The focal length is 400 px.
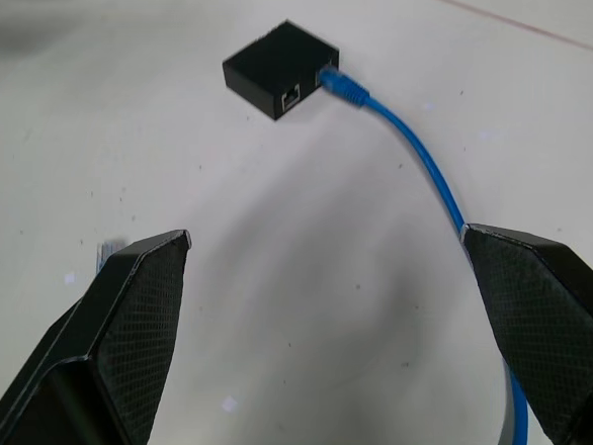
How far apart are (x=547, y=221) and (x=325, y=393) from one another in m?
0.127

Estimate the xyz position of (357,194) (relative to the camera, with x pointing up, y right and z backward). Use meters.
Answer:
(0.014, 0.030, -0.198)

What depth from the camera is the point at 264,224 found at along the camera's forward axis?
19.3 cm

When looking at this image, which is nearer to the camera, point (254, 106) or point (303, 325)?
point (303, 325)

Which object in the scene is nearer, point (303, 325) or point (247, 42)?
point (303, 325)

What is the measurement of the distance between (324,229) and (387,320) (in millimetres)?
50

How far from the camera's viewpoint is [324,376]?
0.157 m

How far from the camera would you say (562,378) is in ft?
0.223

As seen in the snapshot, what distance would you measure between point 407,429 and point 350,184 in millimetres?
111

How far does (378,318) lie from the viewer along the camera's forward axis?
0.168m

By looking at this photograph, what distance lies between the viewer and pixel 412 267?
17.8 cm

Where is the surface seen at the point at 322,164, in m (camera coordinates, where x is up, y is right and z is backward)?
(0.030, 0.013, -0.208)

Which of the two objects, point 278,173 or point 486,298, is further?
point 278,173

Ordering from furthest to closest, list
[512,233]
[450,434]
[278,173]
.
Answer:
1. [278,173]
2. [450,434]
3. [512,233]

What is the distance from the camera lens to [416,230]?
0.186 m

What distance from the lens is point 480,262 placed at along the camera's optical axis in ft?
0.315

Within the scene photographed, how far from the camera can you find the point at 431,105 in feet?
0.738

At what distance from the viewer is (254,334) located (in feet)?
0.543

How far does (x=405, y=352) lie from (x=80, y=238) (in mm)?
159

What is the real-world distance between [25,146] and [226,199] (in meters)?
0.124

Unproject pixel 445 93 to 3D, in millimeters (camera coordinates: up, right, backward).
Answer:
(73, 85, -229)

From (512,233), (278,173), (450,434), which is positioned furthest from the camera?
(278,173)

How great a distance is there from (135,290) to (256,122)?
0.170 metres
